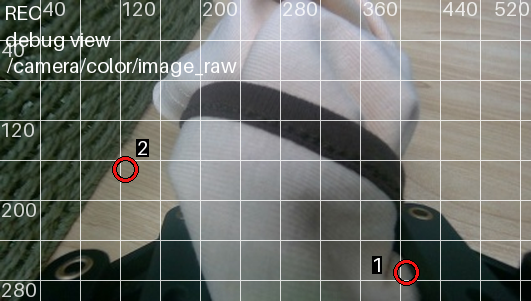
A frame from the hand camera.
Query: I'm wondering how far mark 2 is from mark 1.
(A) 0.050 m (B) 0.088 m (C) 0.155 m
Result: (C) 0.155 m
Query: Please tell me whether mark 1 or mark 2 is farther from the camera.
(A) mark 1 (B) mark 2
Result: (B) mark 2
